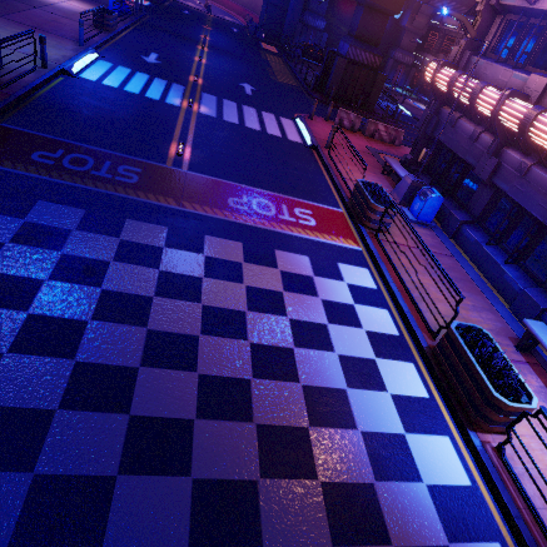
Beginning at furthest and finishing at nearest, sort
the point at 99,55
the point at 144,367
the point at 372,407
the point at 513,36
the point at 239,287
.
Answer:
the point at 99,55 > the point at 513,36 > the point at 239,287 > the point at 372,407 > the point at 144,367

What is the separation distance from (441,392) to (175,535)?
5.70 metres

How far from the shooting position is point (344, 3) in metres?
54.9

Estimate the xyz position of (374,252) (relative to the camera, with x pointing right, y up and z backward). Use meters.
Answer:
(3.06, 0.58, -11.98)

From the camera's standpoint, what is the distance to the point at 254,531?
4695 millimetres

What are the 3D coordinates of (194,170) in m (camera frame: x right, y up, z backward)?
(-2.47, 3.18, -13.45)

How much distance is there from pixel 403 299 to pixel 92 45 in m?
20.7

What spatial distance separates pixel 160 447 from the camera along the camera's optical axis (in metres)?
5.32

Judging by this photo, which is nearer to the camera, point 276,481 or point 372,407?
point 276,481

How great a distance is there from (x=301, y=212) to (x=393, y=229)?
3.36 meters

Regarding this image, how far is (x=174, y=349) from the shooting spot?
6.87 m

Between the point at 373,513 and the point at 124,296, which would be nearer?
the point at 373,513

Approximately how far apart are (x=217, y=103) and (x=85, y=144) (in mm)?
10091

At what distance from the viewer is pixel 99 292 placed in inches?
297

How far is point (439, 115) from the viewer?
57.5ft

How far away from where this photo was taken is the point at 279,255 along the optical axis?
1055 cm

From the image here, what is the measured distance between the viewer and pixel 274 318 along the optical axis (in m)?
8.34

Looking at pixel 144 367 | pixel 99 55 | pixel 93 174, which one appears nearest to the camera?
pixel 144 367

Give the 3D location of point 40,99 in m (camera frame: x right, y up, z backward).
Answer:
(-7.62, 5.61, -14.47)

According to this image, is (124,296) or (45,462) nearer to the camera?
(45,462)

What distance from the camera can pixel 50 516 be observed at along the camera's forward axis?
432cm

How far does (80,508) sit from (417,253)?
447 inches

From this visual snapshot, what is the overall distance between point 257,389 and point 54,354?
10.3 feet
